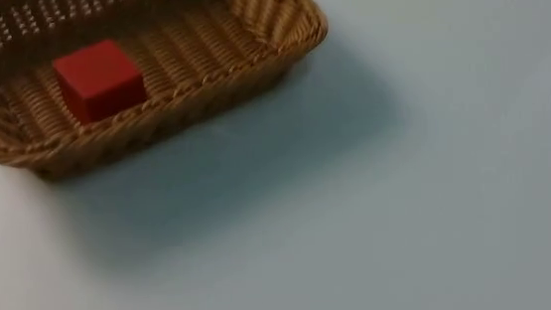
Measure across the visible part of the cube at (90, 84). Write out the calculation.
Physical size ≈ 6.4 cm
Edges: (64, 96), (135, 65)
Size in the image = √((135 - 64)² + (96 - 65)²) = 77 px
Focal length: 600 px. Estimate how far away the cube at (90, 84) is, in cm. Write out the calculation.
Depth = focal length · physical size / size in the image = 600 · 6.4 / 77 = 49.9 cm
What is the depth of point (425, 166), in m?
0.512
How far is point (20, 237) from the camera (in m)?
0.452
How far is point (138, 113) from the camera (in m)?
0.438
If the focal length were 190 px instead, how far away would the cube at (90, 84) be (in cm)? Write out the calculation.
Depth = focal length · physical size / size in the image = 190 · 6.4 / 77 = 15.8 cm
